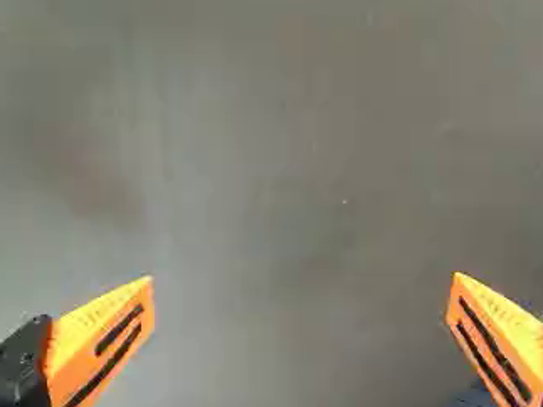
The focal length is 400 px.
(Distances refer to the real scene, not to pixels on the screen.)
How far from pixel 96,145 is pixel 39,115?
Around 2.2 centimeters

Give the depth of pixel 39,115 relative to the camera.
Around 15.0 centimeters

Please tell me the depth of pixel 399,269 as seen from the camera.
Around 26.0 centimeters

